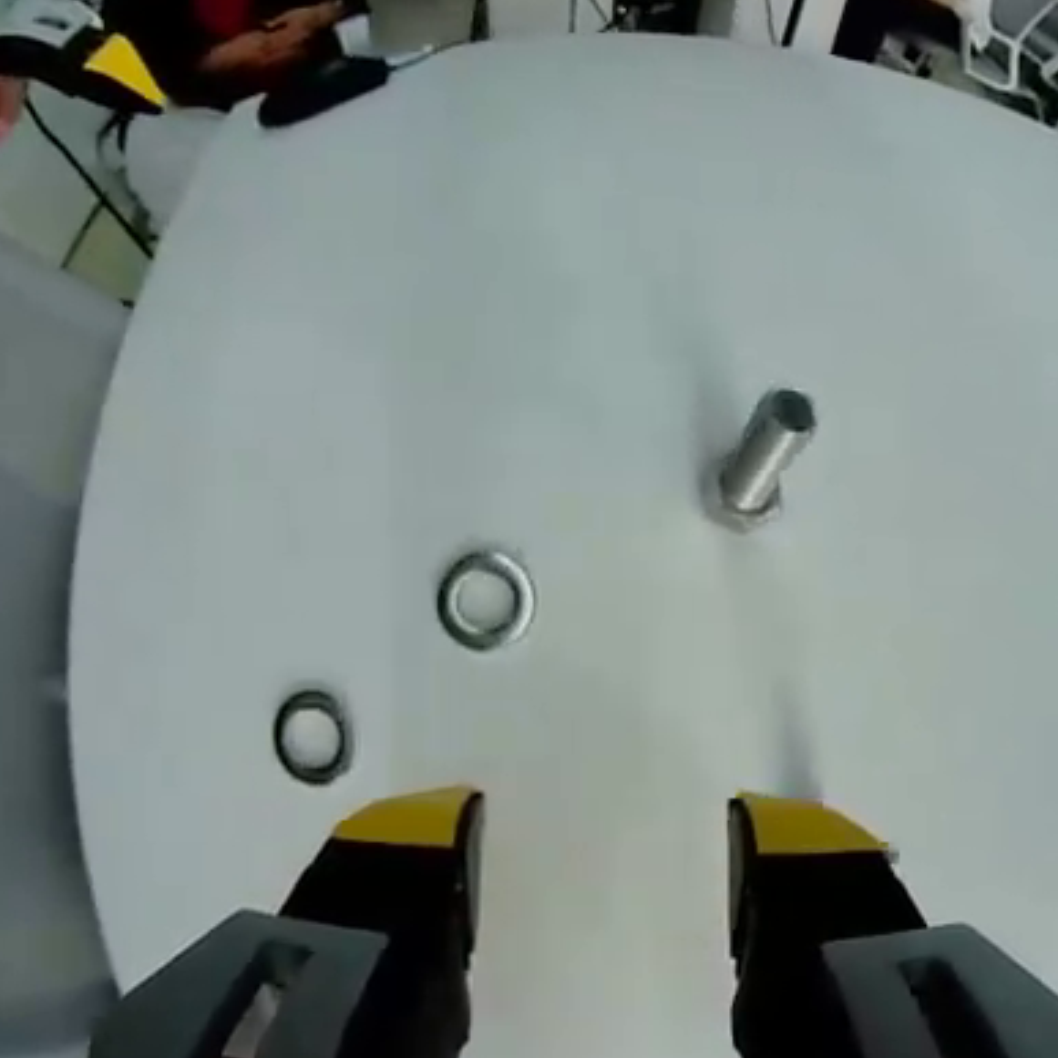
What's the minimum gripper opening that fits around the small washer near (485,561)? (Unit: metres) Round it.
=> 0.03 m
How far into the scene is the small washer near (485,561), counting from the camera? (Unit: metres) Round it.
=> 0.21 m
